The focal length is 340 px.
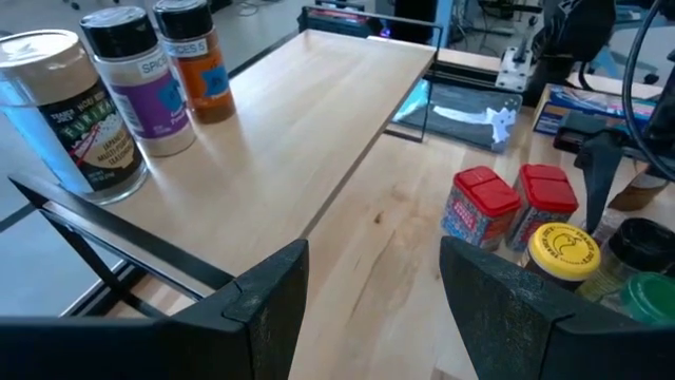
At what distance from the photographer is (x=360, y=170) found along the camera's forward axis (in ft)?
1.656

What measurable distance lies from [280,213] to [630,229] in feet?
0.960

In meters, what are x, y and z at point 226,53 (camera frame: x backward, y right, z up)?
(-2.756, -0.923, 1.132)

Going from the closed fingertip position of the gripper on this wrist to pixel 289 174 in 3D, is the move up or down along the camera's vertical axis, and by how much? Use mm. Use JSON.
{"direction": "up", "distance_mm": 34}

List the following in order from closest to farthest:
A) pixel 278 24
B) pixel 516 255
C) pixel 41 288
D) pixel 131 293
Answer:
pixel 131 293, pixel 516 255, pixel 41 288, pixel 278 24

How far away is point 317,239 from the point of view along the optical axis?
0.417 meters

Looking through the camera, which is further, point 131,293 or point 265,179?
point 131,293

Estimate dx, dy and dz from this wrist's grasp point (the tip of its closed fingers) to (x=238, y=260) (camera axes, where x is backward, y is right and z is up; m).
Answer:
(-0.115, -0.077, -0.025)

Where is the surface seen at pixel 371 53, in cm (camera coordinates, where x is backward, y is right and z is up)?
(-44.7, 4.2, 18.3)

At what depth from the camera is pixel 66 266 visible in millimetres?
1351

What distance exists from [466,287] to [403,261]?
312mm

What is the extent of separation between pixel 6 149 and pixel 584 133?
264.5cm

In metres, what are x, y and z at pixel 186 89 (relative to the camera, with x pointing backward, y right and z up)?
(-0.315, -0.143, 0.096)

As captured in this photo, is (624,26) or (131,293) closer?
(131,293)

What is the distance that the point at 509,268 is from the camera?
0.079 meters

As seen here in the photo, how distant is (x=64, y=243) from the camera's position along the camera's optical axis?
4.698 feet

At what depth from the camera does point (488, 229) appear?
351 millimetres

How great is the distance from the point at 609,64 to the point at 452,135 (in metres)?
2.340

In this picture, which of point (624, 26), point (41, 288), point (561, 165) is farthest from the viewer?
point (624, 26)

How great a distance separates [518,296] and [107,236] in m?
0.259

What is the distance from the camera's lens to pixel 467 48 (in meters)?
2.550

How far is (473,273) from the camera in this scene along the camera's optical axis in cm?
8.3

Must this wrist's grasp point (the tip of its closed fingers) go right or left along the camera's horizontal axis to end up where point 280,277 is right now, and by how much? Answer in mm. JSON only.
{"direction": "left", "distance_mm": 23}

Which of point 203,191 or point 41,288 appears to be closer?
point 203,191

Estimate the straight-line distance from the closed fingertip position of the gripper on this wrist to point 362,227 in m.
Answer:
0.319

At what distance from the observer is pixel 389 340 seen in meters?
0.329

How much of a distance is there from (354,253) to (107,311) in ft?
0.887
